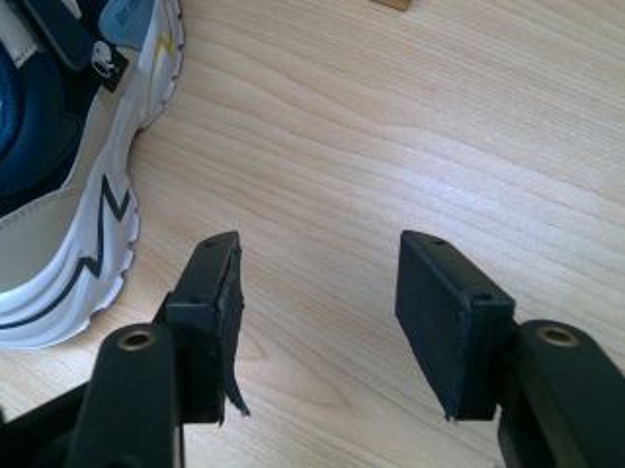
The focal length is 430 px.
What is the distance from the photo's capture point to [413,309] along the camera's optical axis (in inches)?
3.85

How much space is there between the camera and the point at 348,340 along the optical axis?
0.182m

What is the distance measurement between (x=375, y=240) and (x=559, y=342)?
0.409 feet

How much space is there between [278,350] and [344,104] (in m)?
0.122

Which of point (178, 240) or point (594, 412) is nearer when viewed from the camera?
point (594, 412)

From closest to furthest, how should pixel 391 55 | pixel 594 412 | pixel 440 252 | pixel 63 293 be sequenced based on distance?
pixel 594 412, pixel 440 252, pixel 63 293, pixel 391 55

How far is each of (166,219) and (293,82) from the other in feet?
0.307

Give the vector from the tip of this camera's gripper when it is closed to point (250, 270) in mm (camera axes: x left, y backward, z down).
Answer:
(29, -77, 10)

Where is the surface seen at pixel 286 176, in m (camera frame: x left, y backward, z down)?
(0.013, -0.202, -0.027)

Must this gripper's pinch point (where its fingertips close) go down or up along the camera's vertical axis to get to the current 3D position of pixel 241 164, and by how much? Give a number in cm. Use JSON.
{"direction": "up", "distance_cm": 4.0}

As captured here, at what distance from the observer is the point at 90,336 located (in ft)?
0.602

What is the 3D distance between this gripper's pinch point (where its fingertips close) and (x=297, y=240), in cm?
8.1

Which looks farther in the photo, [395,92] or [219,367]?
[395,92]

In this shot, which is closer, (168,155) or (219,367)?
(219,367)

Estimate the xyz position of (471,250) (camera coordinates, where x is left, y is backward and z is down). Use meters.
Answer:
(-0.069, -0.191, 0.007)

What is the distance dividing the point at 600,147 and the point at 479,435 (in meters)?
0.140

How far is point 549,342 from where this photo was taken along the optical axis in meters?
0.069

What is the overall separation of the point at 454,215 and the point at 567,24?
4.66 inches

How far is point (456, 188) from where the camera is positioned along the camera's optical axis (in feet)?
0.651

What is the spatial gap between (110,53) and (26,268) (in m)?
0.090

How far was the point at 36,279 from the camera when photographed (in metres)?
0.150

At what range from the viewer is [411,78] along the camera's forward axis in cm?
21.4

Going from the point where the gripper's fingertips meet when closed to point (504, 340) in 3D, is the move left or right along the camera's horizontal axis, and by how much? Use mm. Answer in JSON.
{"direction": "right", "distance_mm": 32}

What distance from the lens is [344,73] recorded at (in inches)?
8.50

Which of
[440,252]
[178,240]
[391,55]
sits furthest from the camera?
[391,55]

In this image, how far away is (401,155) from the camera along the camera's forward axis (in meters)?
0.203

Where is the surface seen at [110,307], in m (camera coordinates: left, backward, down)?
(0.092, -0.187, 0.033)
